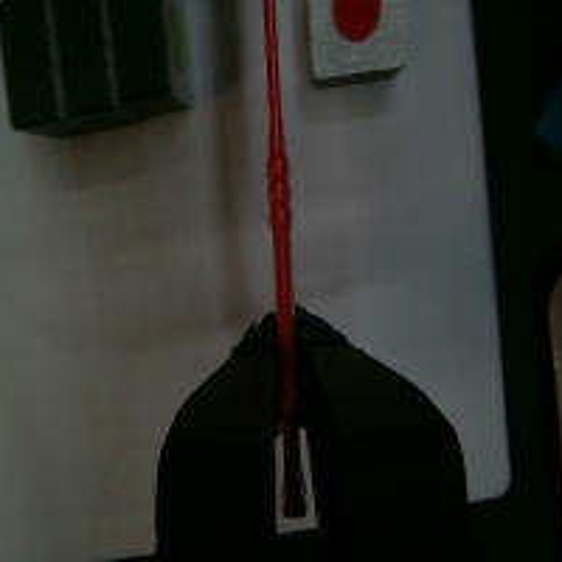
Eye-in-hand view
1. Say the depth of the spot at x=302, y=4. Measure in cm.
17.4 cm
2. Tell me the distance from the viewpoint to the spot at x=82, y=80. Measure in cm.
14.5 cm
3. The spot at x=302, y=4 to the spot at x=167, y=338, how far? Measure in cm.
11.9 cm
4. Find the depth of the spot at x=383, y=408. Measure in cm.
8.2 cm
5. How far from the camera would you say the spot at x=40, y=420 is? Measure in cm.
19.8 cm
